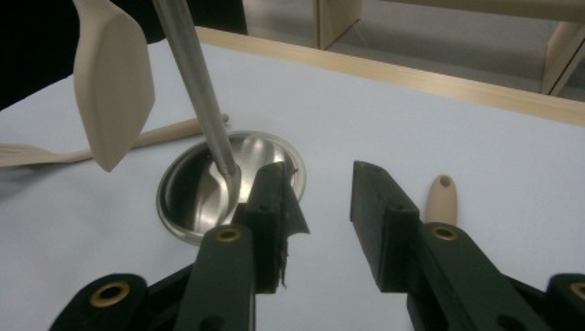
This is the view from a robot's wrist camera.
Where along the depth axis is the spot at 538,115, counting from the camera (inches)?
Maybe 14.1 in.
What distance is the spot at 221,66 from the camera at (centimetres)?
The spot at 221,66 sits about 46.7 cm away.
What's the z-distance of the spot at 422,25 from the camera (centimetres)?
The camera is 205.7 cm from the spot at 422,25.
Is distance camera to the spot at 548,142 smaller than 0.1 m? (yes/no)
No
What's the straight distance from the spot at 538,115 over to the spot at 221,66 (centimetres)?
Straight line: 43.2 cm.
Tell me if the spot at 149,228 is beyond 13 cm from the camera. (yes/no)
Yes
